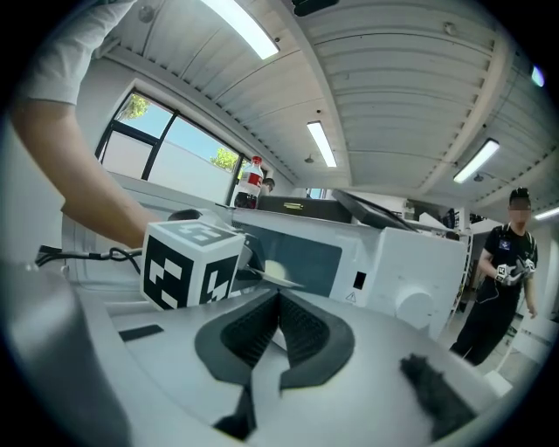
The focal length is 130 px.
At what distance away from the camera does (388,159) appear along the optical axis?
1995mm

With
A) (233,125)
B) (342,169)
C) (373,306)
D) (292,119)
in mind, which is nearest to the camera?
(373,306)

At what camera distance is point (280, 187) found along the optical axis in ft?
12.402

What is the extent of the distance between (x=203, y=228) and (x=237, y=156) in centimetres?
335.8

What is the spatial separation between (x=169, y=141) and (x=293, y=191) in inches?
137.02

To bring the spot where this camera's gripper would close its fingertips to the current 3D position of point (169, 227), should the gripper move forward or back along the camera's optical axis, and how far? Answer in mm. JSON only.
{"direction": "back", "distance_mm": 26}

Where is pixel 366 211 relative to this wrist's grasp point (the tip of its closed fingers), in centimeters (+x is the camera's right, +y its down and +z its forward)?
(10.7, -6.8, 3.2)

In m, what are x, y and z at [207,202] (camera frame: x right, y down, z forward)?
(-0.166, -0.052, 0.276)

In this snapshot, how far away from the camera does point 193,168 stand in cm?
220.9

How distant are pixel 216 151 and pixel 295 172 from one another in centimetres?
233.6

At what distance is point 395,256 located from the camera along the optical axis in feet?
0.339

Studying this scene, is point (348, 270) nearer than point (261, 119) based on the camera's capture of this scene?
Yes

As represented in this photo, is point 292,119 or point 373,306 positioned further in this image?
point 292,119

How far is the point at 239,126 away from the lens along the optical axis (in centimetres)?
229.2

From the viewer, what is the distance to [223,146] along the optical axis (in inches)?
99.77

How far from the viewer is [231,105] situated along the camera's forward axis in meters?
1.777

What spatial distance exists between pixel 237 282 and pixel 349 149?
2.904 metres

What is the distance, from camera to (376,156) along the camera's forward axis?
6.855 feet

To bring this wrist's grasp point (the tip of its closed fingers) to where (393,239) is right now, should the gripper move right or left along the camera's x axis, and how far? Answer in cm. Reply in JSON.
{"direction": "right", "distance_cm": 11.9}

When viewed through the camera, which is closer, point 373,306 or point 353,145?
point 373,306

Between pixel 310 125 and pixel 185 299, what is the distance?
2.115 metres

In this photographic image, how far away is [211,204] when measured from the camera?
286 millimetres

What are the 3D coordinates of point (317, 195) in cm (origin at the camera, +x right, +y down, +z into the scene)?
(116.8, -93.4, 402.9)

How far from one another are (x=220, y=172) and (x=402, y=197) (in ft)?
15.214

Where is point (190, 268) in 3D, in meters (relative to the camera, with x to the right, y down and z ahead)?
(-0.056, 0.027, 0.071)

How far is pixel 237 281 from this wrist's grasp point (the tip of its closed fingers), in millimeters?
101

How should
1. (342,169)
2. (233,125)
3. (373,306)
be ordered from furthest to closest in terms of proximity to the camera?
(342,169) > (233,125) > (373,306)
